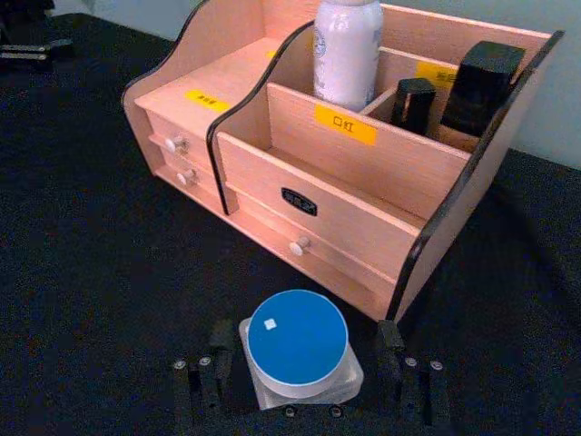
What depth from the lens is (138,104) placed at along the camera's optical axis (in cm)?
31.2

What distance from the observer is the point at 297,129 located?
11.16 inches

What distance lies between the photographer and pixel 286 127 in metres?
0.291

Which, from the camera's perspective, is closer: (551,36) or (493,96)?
(493,96)

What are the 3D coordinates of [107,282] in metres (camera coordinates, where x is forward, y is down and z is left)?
(0.285, 0.052, 0.145)

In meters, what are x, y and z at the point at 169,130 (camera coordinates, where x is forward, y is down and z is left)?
(0.316, -0.078, 0.105)

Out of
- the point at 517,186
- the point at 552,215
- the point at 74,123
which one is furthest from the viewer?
the point at 74,123

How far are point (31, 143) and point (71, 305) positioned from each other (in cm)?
26.0

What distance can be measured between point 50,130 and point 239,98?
291mm

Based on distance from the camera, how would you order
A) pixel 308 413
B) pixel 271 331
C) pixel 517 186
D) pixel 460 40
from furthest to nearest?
pixel 517 186, pixel 460 40, pixel 271 331, pixel 308 413

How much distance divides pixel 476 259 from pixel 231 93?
247mm

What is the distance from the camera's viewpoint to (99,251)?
307 mm

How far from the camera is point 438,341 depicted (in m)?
0.237

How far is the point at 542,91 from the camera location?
34.0cm

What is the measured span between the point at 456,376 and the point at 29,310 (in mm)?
308

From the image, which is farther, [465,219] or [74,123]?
[74,123]

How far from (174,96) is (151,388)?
0.233m

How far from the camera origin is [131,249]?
0.307 metres

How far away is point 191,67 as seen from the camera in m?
0.345

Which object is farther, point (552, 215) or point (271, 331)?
point (552, 215)

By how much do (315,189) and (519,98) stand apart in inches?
5.16

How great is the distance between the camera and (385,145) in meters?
0.236

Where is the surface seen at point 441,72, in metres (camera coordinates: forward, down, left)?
(0.242, -0.100, -0.105)
